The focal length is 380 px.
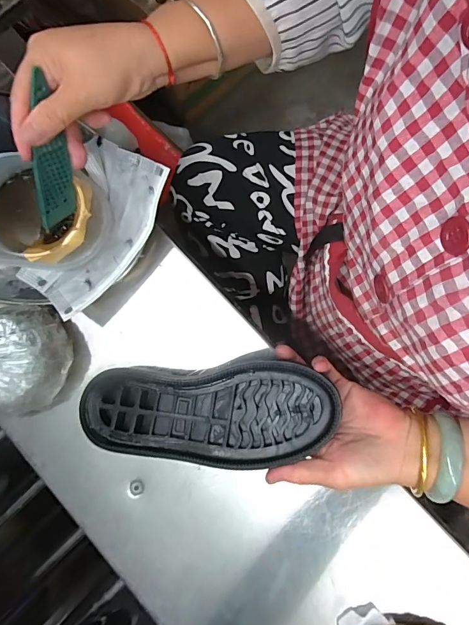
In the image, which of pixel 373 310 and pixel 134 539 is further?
pixel 134 539

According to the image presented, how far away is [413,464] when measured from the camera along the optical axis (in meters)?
0.305

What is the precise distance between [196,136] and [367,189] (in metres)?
0.965

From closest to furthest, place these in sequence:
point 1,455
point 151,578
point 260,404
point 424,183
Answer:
point 424,183, point 260,404, point 151,578, point 1,455

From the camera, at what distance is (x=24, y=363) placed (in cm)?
35.1

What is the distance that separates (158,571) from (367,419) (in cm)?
24.2

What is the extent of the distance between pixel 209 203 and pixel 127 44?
0.232 metres

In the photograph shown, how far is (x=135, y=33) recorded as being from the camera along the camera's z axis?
25.6 centimetres

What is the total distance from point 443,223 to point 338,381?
180 mm

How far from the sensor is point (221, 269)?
0.512 m

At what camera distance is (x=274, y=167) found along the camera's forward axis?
46.1 cm

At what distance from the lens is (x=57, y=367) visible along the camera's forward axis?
1.207 ft

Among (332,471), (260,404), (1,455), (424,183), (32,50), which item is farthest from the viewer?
(1,455)

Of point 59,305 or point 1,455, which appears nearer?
point 59,305

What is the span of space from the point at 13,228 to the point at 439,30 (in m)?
0.372

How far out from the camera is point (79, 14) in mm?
962

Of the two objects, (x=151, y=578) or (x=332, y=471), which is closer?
(x=332, y=471)

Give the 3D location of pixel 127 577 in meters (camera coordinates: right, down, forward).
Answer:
(-0.093, 0.237, 0.397)

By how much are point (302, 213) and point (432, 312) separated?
0.887 ft

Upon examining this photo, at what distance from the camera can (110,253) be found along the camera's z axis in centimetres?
38.9

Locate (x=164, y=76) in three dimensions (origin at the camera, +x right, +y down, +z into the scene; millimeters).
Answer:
(-54, -187, 281)

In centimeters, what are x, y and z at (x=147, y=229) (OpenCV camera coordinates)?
(-8.2, -8.3, 36.7)

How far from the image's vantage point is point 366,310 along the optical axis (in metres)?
0.342
